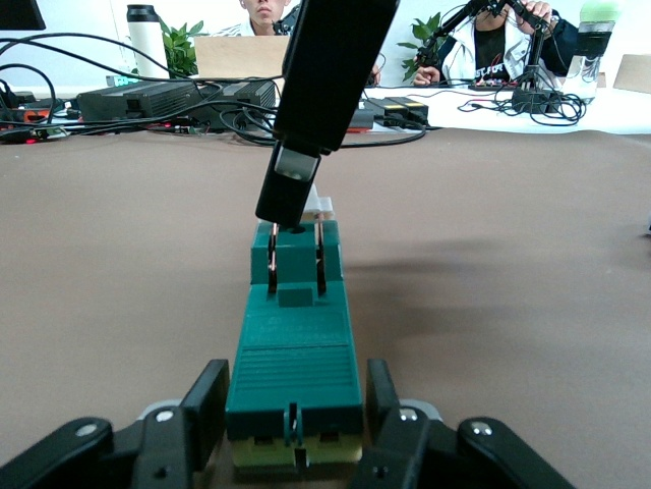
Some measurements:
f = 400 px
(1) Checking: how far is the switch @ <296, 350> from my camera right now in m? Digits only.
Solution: 0.144
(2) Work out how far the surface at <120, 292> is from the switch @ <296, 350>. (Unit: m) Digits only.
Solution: 0.140
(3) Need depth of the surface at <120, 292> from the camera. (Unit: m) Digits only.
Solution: 0.230
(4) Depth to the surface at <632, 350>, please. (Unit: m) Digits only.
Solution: 0.184
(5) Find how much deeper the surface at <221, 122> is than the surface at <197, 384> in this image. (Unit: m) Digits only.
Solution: 0.475
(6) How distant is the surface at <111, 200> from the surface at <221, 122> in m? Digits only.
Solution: 0.290
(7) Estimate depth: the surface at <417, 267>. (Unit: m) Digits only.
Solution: 0.254
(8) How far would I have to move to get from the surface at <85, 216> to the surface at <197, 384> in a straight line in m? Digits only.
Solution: 0.263
